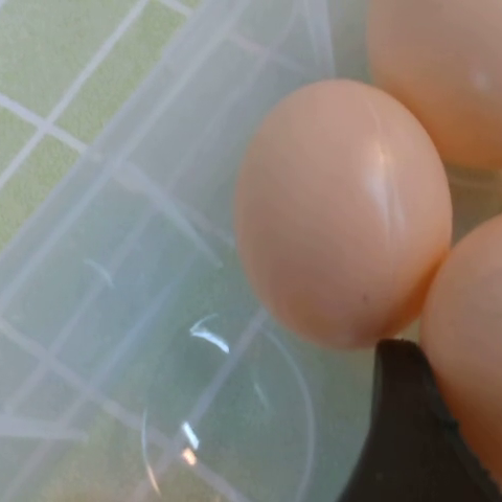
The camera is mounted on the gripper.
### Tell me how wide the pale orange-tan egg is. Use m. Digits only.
0.041

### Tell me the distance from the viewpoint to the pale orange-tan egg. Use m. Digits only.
0.107

